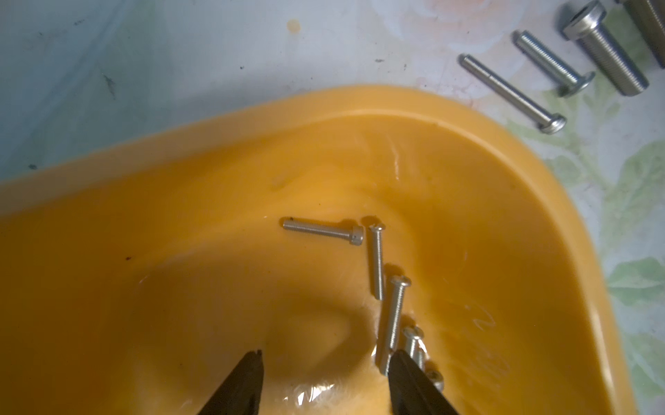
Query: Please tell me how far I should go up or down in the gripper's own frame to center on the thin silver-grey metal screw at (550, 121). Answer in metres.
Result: up by 0.078
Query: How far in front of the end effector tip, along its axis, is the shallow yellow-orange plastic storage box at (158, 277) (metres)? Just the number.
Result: 0.017
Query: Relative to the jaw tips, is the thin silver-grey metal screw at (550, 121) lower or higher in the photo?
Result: Higher.
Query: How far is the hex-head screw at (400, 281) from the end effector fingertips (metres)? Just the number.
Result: 0.044
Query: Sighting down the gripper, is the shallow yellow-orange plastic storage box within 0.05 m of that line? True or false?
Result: False.
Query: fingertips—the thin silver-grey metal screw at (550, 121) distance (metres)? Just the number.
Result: 0.146
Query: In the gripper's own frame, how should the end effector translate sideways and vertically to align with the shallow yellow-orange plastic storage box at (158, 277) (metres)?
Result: left by 0.072, up by 0.023
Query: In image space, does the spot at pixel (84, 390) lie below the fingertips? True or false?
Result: True.
